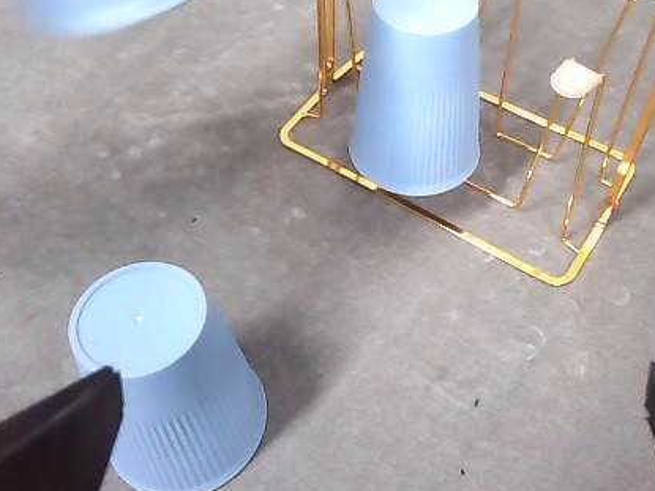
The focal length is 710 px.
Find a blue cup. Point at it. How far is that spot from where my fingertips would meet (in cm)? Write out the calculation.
Where the fingertips would meet: pixel (389, 387), depth: about 12.3 cm
Blue cup: pixel (414, 141), depth: about 40.3 cm
Forward = object depth - fingertip depth = 40.3 - 12.3 = 28.0 cm
Right of the fingertips: about 1.7 cm
Down from the fingertips: about -7.3 cm
Total distance = sqrt(forward^2 + right^2 + down^2) = sqrt(28.0^2 + 1.7^2 + (-7.3)^2) = 29.0 cm
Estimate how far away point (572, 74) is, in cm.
34.9
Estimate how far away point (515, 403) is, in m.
0.394
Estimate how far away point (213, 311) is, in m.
0.312
